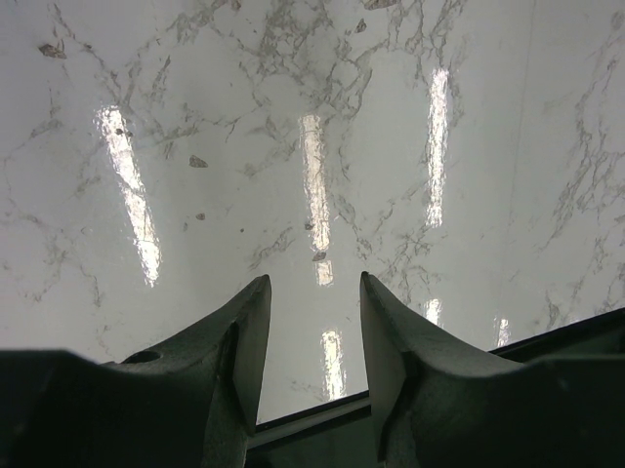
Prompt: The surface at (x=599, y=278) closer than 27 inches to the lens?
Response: yes

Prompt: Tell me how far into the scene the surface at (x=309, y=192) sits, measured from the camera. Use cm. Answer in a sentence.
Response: Relative to the camera, the surface at (x=309, y=192) sits at a depth of 25.5 centimeters.

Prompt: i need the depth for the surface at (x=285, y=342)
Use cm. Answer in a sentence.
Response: The z-distance from the camera to the surface at (x=285, y=342) is 29.1 centimeters.

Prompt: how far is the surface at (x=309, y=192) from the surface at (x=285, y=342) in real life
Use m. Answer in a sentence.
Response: The segment joining the surface at (x=285, y=342) and the surface at (x=309, y=192) has a length of 0.117 meters.

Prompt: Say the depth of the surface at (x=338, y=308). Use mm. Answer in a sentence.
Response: In this image, the depth of the surface at (x=338, y=308) is roughly 295 millimeters.

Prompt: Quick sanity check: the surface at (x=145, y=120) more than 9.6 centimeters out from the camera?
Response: yes

